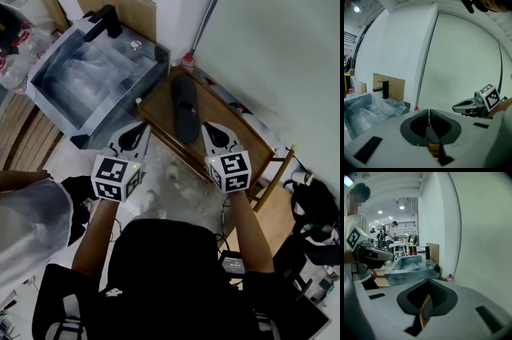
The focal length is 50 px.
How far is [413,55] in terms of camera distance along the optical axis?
418 millimetres

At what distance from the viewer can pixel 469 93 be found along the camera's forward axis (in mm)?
572

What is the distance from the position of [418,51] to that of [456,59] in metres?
0.479

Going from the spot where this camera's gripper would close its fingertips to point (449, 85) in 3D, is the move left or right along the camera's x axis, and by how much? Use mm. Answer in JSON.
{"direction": "right", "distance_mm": 254}

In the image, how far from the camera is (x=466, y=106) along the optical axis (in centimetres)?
15.4

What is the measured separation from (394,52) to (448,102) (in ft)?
2.951

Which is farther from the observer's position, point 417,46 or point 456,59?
point 456,59

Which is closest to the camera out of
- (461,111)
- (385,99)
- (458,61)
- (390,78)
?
(461,111)

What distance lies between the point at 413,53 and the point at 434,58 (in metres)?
0.270

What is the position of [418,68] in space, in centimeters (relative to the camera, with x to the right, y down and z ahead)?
(-9.1, -15.1, 48.1)

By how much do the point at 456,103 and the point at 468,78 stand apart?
0.378 m

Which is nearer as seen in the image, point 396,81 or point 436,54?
point 396,81

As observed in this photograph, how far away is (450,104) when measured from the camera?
0.606 meters

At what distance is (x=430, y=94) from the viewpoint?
611mm

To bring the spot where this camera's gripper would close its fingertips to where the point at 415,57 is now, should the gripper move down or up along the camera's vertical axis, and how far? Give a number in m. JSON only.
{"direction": "up", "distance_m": 0.300}

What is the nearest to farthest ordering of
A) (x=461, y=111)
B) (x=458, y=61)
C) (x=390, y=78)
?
(x=461, y=111) → (x=390, y=78) → (x=458, y=61)

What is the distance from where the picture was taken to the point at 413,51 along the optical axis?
1.360 ft

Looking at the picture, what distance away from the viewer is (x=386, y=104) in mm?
326

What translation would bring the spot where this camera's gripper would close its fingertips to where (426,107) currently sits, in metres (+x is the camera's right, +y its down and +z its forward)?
(-0.028, 0.268, 0.518)

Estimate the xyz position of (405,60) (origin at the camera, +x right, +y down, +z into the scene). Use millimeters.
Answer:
(-220, -234, 434)

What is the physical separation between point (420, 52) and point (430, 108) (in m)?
0.667

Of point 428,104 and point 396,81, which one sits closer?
point 396,81

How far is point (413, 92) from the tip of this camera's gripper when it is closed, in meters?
0.390

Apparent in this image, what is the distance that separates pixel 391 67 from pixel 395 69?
77mm

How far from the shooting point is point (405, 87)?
453 mm

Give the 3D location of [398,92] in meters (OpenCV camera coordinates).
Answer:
(-0.300, 0.081, 0.454)
